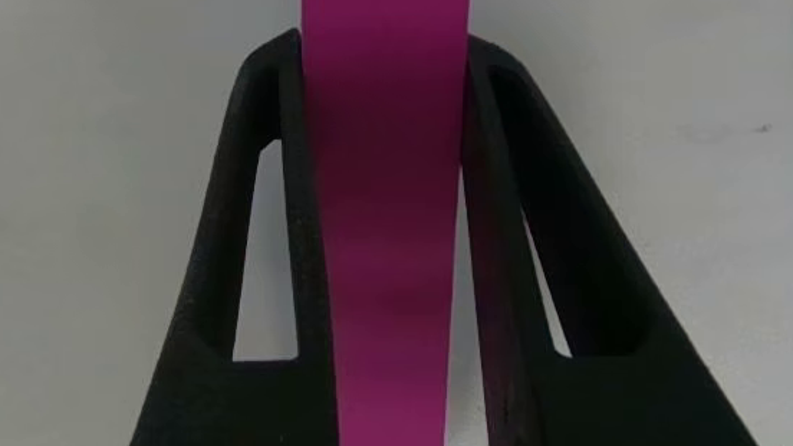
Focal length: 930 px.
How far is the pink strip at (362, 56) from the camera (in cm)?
11.8
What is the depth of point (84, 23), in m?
0.150
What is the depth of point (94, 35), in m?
0.150
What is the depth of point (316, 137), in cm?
12.1
